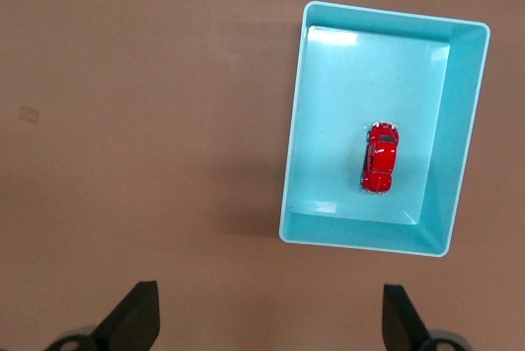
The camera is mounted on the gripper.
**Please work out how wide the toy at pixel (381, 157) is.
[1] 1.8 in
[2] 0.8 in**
1

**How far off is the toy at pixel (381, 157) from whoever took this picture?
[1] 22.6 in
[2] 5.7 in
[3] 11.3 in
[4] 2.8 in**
1

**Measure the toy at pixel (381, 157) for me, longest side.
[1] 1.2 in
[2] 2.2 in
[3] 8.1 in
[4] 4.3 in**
4

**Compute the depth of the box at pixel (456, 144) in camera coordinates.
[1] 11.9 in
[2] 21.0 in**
2

